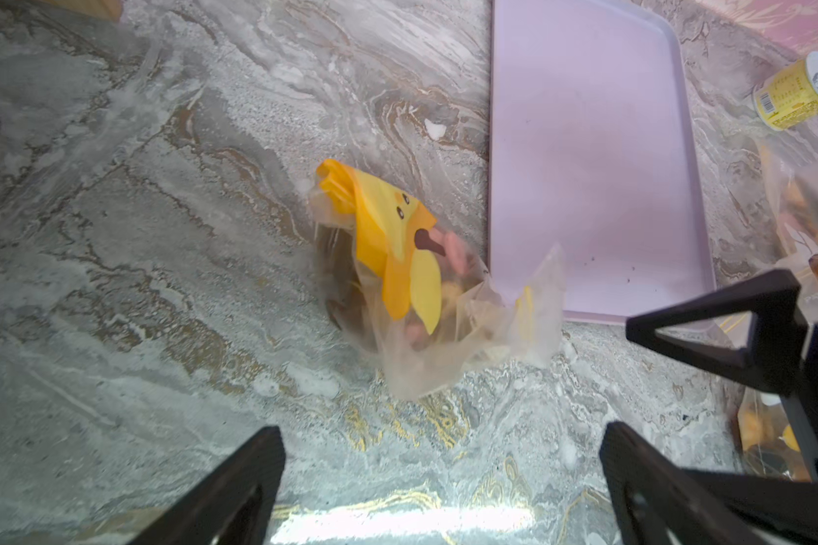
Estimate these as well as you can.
the lilac tray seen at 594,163 left/right of gripper - Right
side shift to align with the ziploc bag seen at 413,303 - Left 17 mm
the lilac tray along-axis offset from fingertips - 296 mm
the ziploc bag seen at 413,303 offset from the fingertips along pointing direction - 88 mm
wrist image vertical delta from the tool axis to the lilac tray - Up 7 mm
